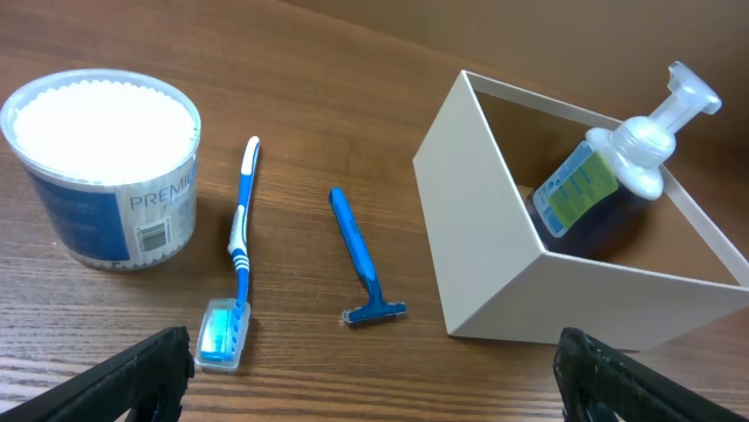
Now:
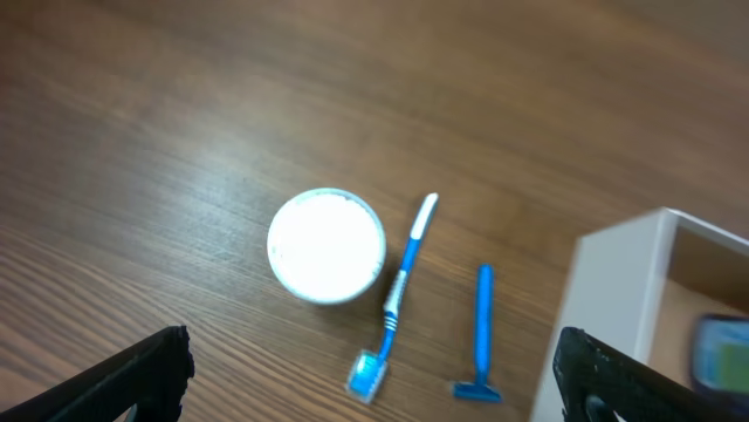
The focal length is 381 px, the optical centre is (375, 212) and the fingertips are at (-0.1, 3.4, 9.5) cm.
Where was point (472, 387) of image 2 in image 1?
[369, 306]
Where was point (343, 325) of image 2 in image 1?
[173, 289]
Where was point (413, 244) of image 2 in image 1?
[245, 179]
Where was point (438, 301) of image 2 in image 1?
[294, 235]
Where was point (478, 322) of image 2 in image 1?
[347, 235]
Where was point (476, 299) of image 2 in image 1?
[336, 214]
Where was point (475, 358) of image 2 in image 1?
[360, 272]
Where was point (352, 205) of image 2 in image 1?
[153, 92]
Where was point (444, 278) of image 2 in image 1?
[293, 212]
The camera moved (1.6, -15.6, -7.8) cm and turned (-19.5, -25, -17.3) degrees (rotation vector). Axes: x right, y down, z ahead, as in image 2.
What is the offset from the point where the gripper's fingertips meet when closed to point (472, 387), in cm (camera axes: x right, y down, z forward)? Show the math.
Match in image 1: (369, 306)
Lens distortion: small
Without the rotation = (369, 306) rotated by (19.5, 25, 17.3) degrees = (532, 197)
Parallax in y = 197 − 387 = -190 px
Pixels from centre = 197 − 212 = -15 px
Depth = (focal length × move down − pixels from centre × move ahead) / parallax = (381 × (-15.6) − (-15) × (-7.8)) / (-190) = (-5943.6 − 117) / (-190) = -6060.6 / (-190) = 31.9 cm
Right of the camera ≈ 8.2 cm
Down from the camera ≈ 14.8 cm
From the fingertips = (right, down, depth) − fingertips = (8.2, 14.8, 31.9) − (-0.1, 3.4, 9.5) = (8.3, 11.4, 22.4) cm
Between the fingers? no
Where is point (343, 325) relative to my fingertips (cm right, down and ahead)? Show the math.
Match in image 1: (173, 289)
Lens distortion: small
Without the rotation = (173, 289) rotated by (19.5, 25, 17.3) degrees = (360, 123)
Parallax in y = 123 − 325 = -202 px
Pixels from centre = 123 − 212 = -89 px
Depth = (focal length × move down − pixels from centre × move ahead) / parallax = (381 × (-15.6) − (-89) × (-7.8)) / (-202) = (-5943.6 − 694.2) / (-202) = -6637.8 / (-202) = 32.9 cm
Right of the camera = (x − centre x) × depth / focal length = (343 − 375) × 32.9 / 381 = -2.8 cm
Down from the camera = (y − centre y) × depth / focal length = (325 − 212) × 32.9 / 381 = 9.8 cm
From the fingertips = (right, down, depth) − fingertips = (-2.8, 9.8, 32.9) − (-0.1, 3.4, 9.5) = (-2.7, 6.4, 23.4) cm
Between the fingers? no
